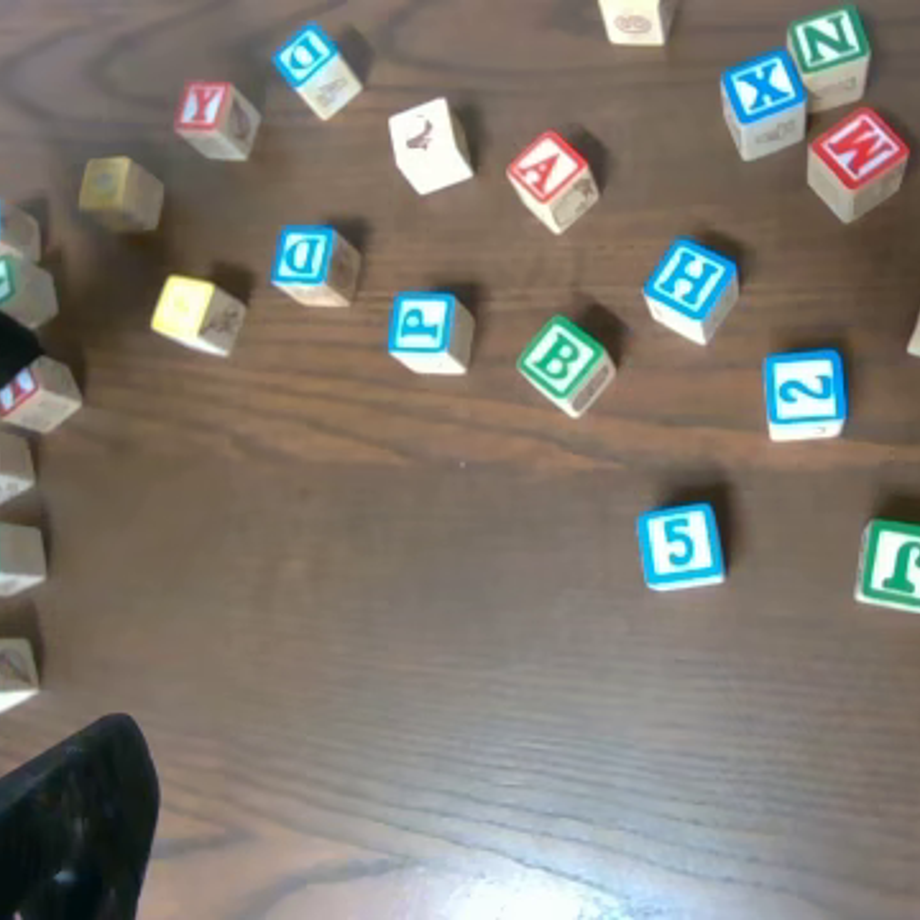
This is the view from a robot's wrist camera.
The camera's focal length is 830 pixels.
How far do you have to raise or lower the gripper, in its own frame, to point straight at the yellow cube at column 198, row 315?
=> Down by 3.9 centimeters.
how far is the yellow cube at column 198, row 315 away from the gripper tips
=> ~38.7 centimeters.
